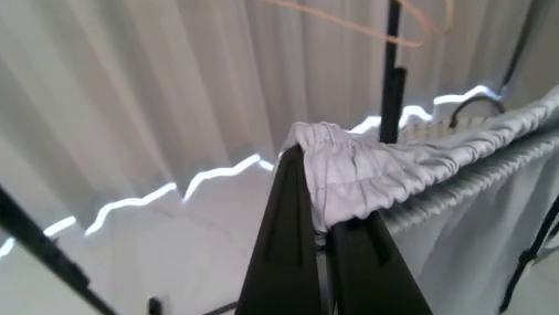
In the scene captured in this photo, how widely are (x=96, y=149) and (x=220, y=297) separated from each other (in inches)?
27.97

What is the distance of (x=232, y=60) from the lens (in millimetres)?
1284

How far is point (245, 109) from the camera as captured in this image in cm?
143.9

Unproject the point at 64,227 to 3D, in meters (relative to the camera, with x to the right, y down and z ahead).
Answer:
(-0.888, 0.289, 1.473)

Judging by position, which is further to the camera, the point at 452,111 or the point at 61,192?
the point at 452,111

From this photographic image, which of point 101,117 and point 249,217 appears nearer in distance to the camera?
point 101,117

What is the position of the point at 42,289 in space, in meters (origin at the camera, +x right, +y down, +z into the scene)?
(-0.862, 0.479, 1.289)

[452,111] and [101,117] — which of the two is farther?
[452,111]

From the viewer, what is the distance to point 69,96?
3.874ft

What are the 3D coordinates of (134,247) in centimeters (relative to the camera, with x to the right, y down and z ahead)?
(-55.9, 34.7, 137.8)

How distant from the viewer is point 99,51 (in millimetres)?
1122

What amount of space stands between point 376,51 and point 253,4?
554 millimetres

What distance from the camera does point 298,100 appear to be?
4.713 ft

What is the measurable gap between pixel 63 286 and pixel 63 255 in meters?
0.734

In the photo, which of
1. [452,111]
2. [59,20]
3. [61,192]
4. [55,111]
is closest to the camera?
[59,20]

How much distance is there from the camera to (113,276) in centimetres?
129.7

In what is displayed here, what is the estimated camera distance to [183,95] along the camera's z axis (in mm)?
1318

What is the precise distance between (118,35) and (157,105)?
0.901ft

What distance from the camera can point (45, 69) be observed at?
1103 millimetres

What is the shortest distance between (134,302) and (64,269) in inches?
23.25

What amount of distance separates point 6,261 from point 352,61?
1.588 meters

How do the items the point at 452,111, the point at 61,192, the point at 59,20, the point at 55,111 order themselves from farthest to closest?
the point at 452,111
the point at 61,192
the point at 55,111
the point at 59,20

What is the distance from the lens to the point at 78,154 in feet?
4.370
